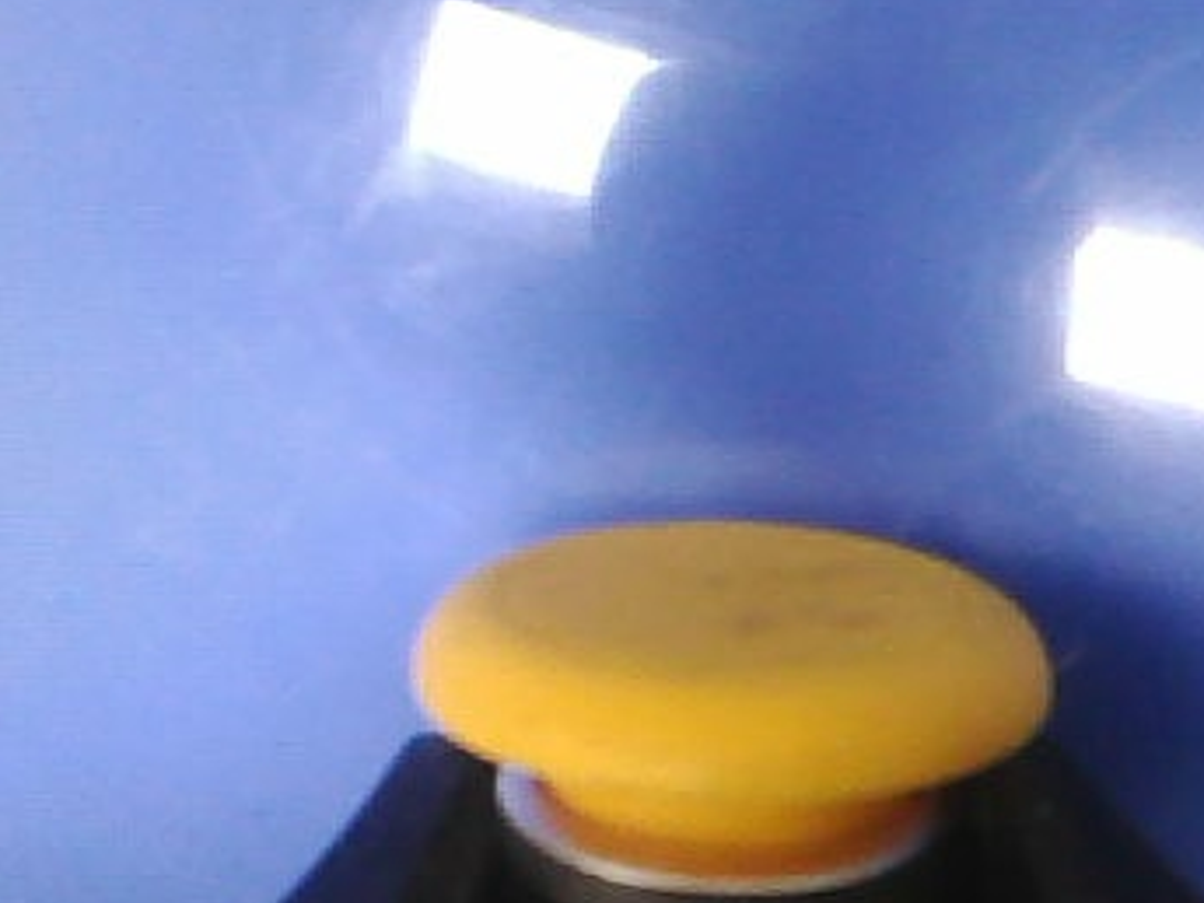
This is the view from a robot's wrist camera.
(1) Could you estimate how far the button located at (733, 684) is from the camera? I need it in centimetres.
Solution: 9.8cm.
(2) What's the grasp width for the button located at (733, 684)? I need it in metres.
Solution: 0.039m.
